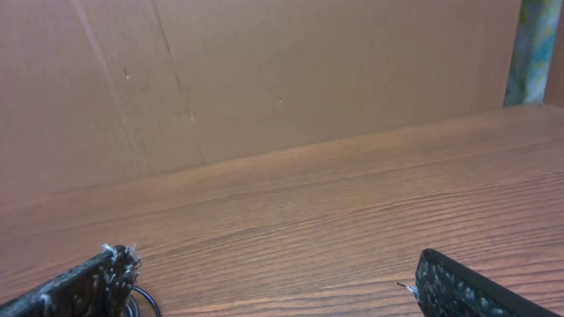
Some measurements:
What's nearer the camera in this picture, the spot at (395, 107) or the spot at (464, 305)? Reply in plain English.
The closer one is the spot at (464, 305).
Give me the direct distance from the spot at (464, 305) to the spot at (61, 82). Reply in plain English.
0.719 meters or so.
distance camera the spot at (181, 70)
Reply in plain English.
Depth: 0.565 meters.
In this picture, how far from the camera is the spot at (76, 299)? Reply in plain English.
I'd say 0.069 meters.
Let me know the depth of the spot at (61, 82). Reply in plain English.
Depth: 0.568 meters.
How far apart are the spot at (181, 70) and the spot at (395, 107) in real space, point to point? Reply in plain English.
My estimate is 0.448 meters.
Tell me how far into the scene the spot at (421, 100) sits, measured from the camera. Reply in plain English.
Roughly 0.604 meters.
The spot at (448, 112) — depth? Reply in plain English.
It's about 0.616 meters away.
